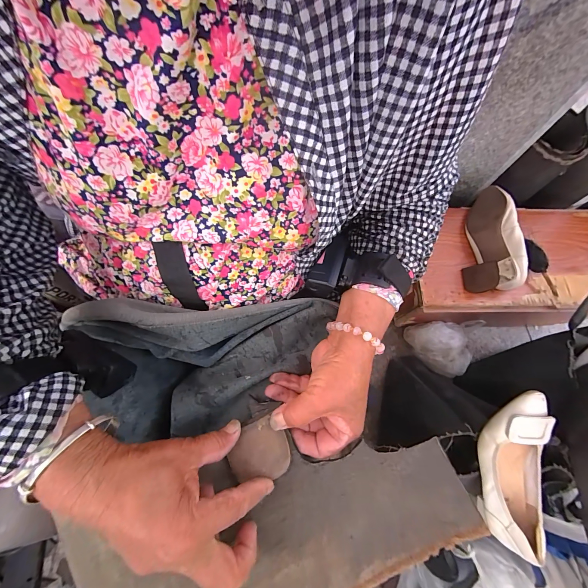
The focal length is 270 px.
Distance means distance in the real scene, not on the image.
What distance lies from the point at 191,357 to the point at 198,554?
0.513 feet

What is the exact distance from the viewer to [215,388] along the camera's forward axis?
10.80 inches

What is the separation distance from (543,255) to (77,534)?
0.830 metres

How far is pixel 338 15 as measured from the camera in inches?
4.98

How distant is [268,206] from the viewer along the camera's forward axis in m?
0.208

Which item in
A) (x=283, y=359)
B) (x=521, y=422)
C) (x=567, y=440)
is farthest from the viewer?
(x=567, y=440)

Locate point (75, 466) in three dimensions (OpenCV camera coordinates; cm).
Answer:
(-14.0, 11.0, 17.2)

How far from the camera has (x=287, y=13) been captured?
0.131 meters

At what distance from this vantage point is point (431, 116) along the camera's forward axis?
0.200m

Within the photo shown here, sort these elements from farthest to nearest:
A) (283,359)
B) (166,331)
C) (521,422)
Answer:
(521,422), (283,359), (166,331)

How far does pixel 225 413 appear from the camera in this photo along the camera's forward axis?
0.920 ft

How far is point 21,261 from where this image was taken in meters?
0.237

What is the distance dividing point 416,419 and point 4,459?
0.534 m

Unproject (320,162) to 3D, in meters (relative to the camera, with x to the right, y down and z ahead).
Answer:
(0.018, -0.087, 0.178)

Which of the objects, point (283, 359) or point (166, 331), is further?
point (283, 359)

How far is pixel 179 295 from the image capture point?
261mm

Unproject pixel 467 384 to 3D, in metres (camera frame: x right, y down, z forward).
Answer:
(0.403, 0.209, 0.625)

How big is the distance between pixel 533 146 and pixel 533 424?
0.571 meters

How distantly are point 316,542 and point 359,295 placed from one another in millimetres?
214

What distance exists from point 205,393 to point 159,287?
11.5 cm

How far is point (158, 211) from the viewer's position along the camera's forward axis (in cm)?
21.6

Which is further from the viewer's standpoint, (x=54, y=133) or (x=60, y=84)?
(x=54, y=133)
